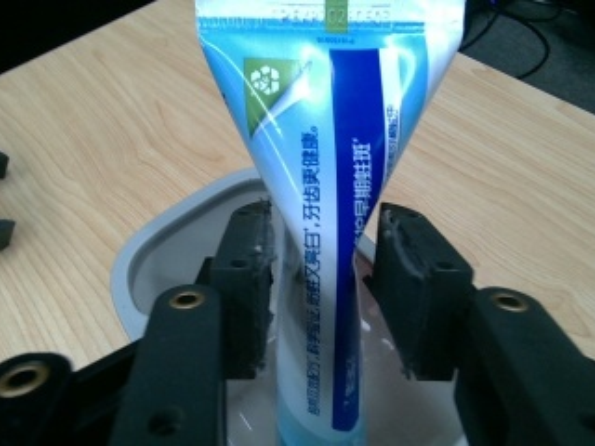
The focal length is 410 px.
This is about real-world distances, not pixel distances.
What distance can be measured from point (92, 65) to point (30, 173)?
5.32 inches

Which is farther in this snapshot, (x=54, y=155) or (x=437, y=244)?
(x=54, y=155)

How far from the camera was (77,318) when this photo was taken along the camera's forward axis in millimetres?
243

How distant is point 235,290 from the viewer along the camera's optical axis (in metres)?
0.074

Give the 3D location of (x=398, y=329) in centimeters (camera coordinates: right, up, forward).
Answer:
(2.1, -2.3, 8.6)

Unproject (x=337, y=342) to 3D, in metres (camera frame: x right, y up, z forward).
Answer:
(0.009, -0.027, 0.091)

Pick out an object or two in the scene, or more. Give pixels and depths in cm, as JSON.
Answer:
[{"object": "pale grey cup-like holder", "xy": [162, 246], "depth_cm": 14.3}]

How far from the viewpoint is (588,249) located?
25.2 centimetres

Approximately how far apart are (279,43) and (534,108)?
32.4 centimetres

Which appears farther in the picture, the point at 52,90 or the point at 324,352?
the point at 52,90

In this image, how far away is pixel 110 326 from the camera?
0.239 m

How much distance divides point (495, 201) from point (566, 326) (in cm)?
8.9

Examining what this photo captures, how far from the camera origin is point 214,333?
62 millimetres

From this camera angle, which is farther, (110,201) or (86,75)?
(86,75)

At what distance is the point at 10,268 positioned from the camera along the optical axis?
10.40 inches

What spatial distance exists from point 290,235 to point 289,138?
2.0 cm

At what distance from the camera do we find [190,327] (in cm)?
6.3

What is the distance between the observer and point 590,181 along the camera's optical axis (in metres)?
0.281
